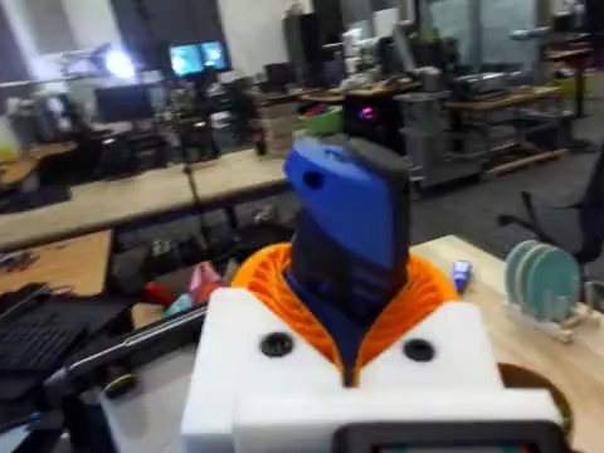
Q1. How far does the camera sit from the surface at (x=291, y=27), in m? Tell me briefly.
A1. Relative to the camera, the surface at (x=291, y=27) sits at a depth of 5.252 m.

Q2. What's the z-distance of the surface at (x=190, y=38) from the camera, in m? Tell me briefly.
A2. The distance from the camera to the surface at (x=190, y=38) is 5.013 m.

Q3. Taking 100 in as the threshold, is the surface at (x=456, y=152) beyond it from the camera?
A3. yes

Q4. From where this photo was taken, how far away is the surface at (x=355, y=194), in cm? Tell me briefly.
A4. The surface at (x=355, y=194) appears at a camera distance of 15.3 cm.

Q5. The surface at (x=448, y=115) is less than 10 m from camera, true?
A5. yes

